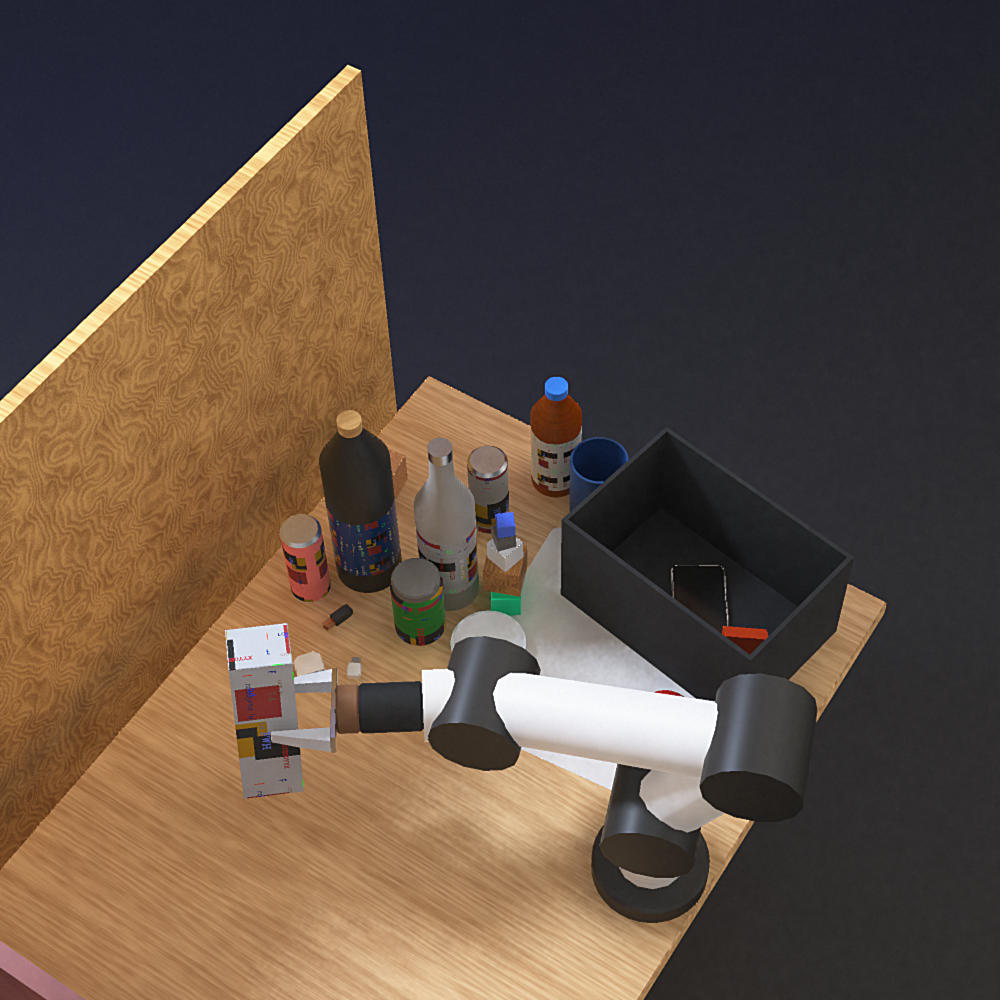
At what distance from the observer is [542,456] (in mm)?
2435

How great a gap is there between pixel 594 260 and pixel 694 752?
197.5 centimetres

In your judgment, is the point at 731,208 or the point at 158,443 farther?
the point at 731,208

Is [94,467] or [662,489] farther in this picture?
[662,489]

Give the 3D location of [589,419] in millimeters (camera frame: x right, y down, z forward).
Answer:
(170, -153, 3468)

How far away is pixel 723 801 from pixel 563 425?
0.669 meters

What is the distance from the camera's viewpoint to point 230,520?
2.470 metres

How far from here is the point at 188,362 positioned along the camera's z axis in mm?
2197

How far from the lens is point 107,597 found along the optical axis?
227.9 centimetres

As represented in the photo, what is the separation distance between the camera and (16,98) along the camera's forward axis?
13.240 feet

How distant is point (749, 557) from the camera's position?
239.4 cm

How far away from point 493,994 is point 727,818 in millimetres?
357

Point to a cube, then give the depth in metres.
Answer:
[505, 525], 2.268 metres

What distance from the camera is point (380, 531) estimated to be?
2.314 metres

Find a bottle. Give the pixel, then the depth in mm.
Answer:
(448,527), 2244 mm

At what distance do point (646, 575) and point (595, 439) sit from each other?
19.2 centimetres

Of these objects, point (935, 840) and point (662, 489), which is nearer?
point (662, 489)

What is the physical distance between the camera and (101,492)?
84.97 inches

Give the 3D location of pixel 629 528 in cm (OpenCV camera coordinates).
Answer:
(17.3, 3.8, 244.0)
